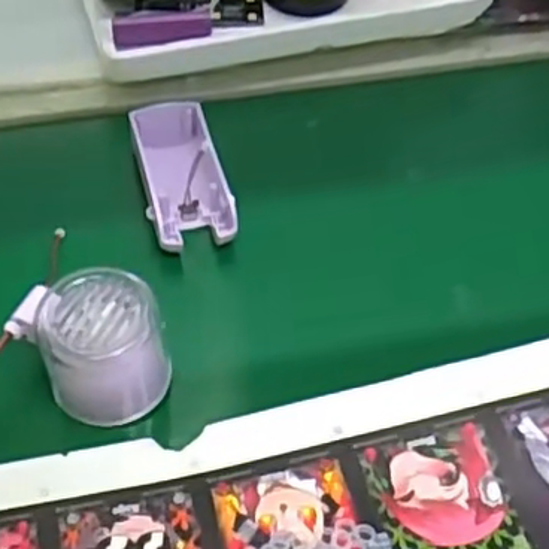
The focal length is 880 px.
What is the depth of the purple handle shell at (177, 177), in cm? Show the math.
Edge pixels: (154, 104), (181, 250)
Real size ≈ 8.9 cm
Apparent size = √((181 - 154)² + (250 - 104)²) = 148 px
Depth = focal length · real size / apparent size = 880 · 8.9 / 148 = 52.9 cm
